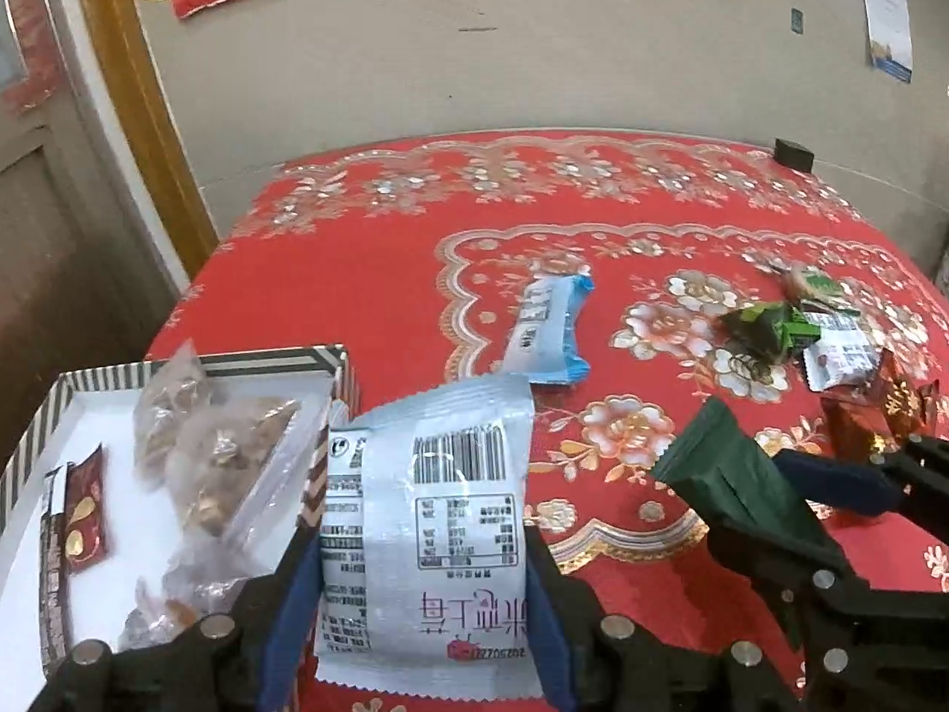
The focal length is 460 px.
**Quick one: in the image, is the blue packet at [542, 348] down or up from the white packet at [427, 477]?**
up

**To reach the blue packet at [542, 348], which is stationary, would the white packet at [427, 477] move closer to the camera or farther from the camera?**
farther

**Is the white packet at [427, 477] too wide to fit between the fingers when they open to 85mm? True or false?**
false

